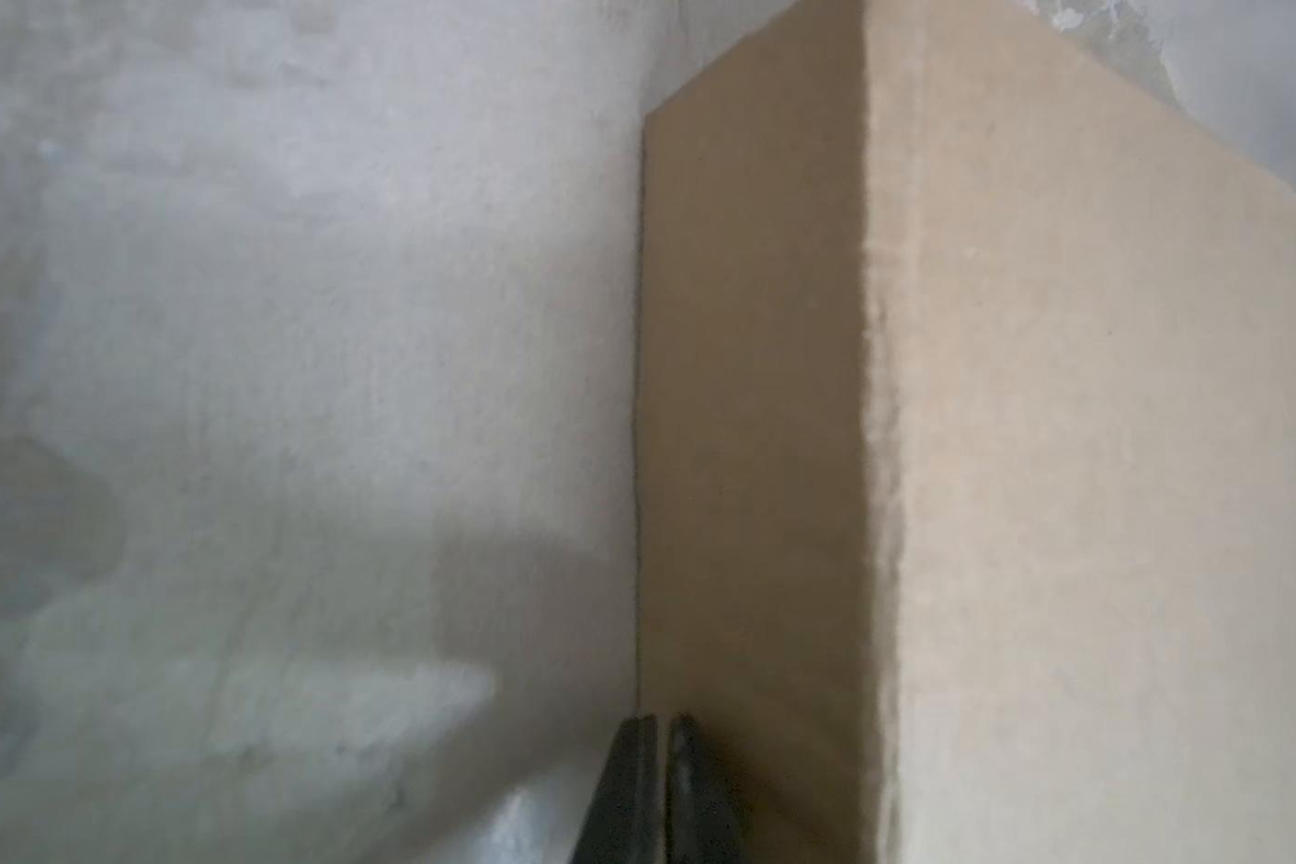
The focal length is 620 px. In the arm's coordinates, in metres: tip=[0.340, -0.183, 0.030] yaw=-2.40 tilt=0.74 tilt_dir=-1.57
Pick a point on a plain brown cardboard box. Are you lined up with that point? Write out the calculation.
Plain brown cardboard box: at (1035, 612)
Spot straight below the gripper: (653, 756)
Gap right in the picture ≈ 0.039 m
Gap up in the picture ≈ 0.023 m
Picture right, in the arm's axes = (cos(yaw), sin(yaw)) = (cos(-2.40), sin(-2.40)) = (-0.737, -0.675)
Picture up, in the arm's axes = (-sin(yaw), cos(yaw)) = (0.675, -0.737)
Move = gap right · picture right + gap up · picture up = 0.039 · (-0.737, -0.675) + 0.023 · (0.675, -0.737) = (-0.013, -0.043) m
Target = tip + move = (0.340, -0.183) + (-0.013, -0.043) = (0.327, -0.226) m
Distance to move = √((-0.013)² + (-0.043)²) = 0.045 m
Lined up (within 0.02 m)? 0.045 ≥ 0.02, so no
